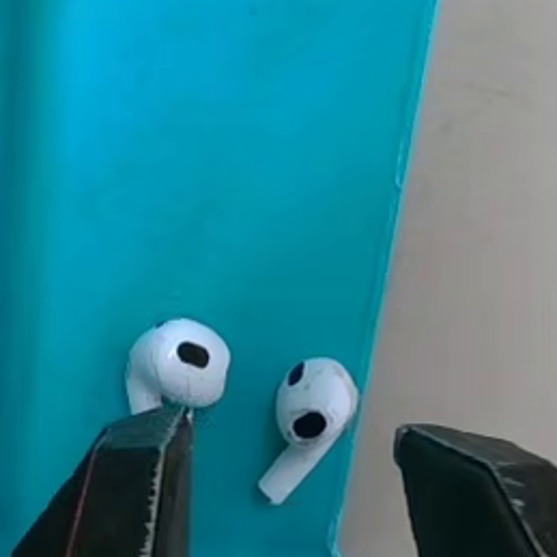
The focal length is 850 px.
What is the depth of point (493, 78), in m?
0.137
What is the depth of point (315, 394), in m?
0.138
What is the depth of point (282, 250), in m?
0.141
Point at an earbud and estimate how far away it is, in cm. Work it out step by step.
Position in the image: (319, 398)
Opposite edges: (276, 410), (328, 449)
Size in the image = √((328 - 276)² + (449 - 410)²) = 65 px
True size ≈ 1.1 cm
Distance from the camera = focal length × true size / size in the image = 850 × 1.1 / 65 = 14.4 cm
